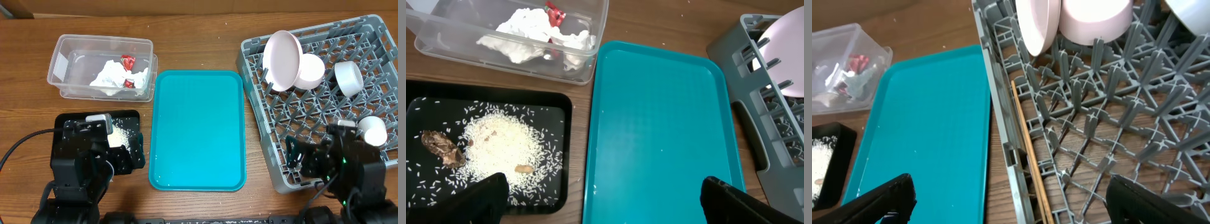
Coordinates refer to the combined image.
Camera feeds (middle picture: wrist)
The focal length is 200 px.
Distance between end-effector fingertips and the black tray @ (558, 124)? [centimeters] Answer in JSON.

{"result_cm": 27.7}

